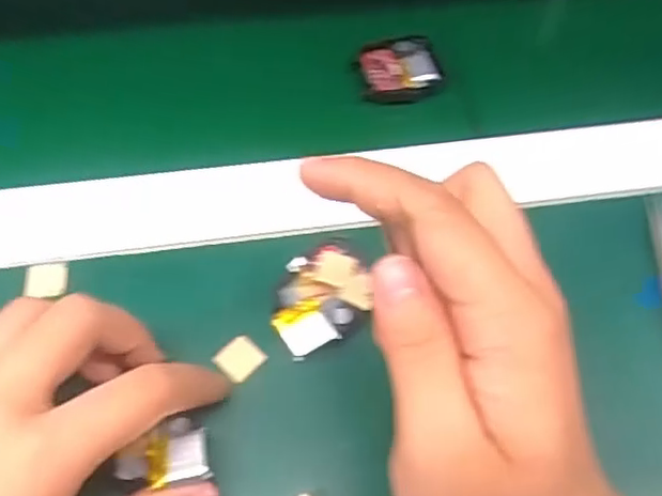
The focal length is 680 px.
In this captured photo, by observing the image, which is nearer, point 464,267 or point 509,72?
point 464,267

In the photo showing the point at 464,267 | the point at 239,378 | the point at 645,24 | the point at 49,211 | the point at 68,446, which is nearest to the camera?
the point at 464,267

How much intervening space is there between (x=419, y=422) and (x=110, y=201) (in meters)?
0.192

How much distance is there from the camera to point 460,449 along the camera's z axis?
0.182 meters

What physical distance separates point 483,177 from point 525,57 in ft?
1.975

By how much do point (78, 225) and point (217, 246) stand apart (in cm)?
6.4

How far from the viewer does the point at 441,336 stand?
0.188 m

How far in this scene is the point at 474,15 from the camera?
2.621ft

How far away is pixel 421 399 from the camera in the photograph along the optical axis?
0.610ft

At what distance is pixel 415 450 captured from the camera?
185mm

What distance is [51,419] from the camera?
21.4 centimetres

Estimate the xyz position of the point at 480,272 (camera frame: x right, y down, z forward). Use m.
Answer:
(0.041, 0.007, 0.187)

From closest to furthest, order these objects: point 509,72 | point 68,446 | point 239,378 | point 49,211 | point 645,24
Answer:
1. point 68,446
2. point 239,378
3. point 49,211
4. point 645,24
5. point 509,72

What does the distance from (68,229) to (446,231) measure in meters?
0.194

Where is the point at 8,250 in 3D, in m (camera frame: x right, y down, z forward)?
(-0.145, 0.001, 0.306)

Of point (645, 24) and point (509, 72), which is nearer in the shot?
point (645, 24)

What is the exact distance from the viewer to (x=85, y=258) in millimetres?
306

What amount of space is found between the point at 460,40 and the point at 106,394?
0.684 metres

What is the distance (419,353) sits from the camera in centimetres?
18.8

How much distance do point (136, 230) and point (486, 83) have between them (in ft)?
1.888

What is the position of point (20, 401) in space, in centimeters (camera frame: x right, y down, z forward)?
(-9.9, 4.9, 21.8)

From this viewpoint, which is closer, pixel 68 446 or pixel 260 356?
pixel 68 446

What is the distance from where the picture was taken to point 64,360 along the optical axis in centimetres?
23.3
